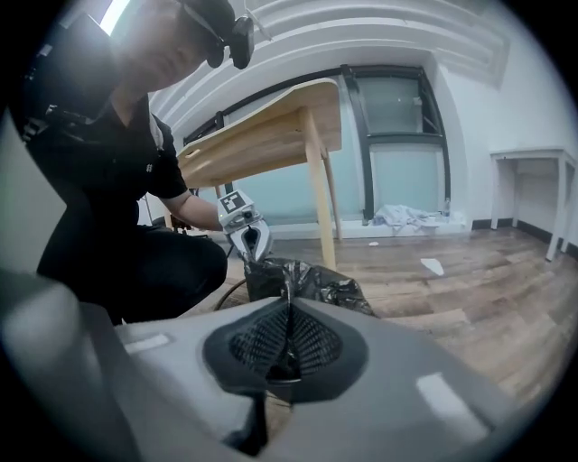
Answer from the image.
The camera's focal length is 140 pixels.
Which is farther away in this picture, the surface at (373, 256) or the surface at (379, 121)?
a) the surface at (379, 121) b) the surface at (373, 256)
a
quick q: the surface at (322, 193) farther from cam than the surface at (342, 264)?
a) Yes b) No
b
Taking depth into account, what's the distance between the surface at (342, 264) and the surface at (379, 121)?
a) 161 cm b) 226 cm
a
Work out how far the surface at (209, 117) is from the camera's viewpoint.
a) 267 cm b) 149 cm c) 83 cm d) 47 cm
b
closer one? the surface at (349, 170) / the surface at (382, 250)
a) the surface at (382, 250) b) the surface at (349, 170)
a
